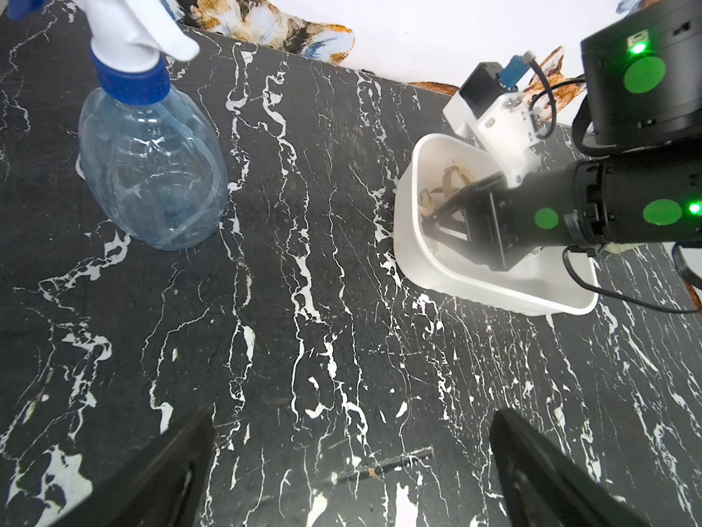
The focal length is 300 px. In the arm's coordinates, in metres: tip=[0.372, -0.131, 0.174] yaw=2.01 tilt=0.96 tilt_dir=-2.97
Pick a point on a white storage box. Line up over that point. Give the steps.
White storage box: pixel (466, 282)
Spot straight below the gripper: (279, 413)
Offset right in the image ~ 0.148 m
Offset up in the image ~ 0.098 m
Image right, in the arm's axes = (cos(yaw), sin(yaw)) = (cos(2.01), sin(2.01)) = (-0.425, 0.905)
Image up, in the arm's axes = (-sin(yaw), cos(yaw)) = (-0.905, -0.425)
Move = offset right * image right + offset up * image up = 0.148 * (-0.425, 0.905) + 0.098 * (-0.905, -0.425) = (-0.152, 0.092) m
New position = tip + move = (0.372, -0.131) + (-0.152, 0.092) = (0.220, -0.039) m
Length of the move = sqrt((-0.152)**2 + 0.092**2) = 0.178 m
Lined up before the move (within 0.02 m)? 0.178 >= 0.02, so no
